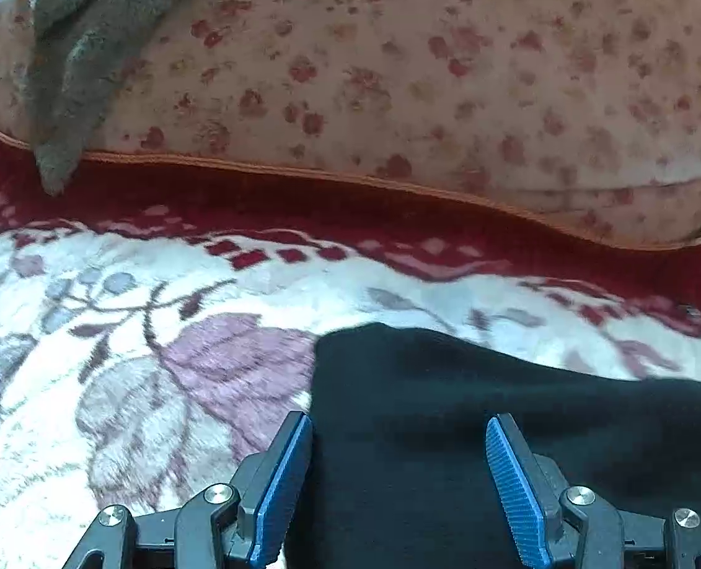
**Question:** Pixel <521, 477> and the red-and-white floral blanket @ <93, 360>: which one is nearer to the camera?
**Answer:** pixel <521, 477>

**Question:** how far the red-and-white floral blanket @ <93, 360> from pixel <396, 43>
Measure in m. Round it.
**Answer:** 0.37 metres

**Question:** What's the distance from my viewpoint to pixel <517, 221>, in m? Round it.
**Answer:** 0.36 metres

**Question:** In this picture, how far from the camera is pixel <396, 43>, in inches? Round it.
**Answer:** 13 inches

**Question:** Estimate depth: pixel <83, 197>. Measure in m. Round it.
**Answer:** 0.34 metres

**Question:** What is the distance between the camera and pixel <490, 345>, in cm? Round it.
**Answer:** 22 centimetres

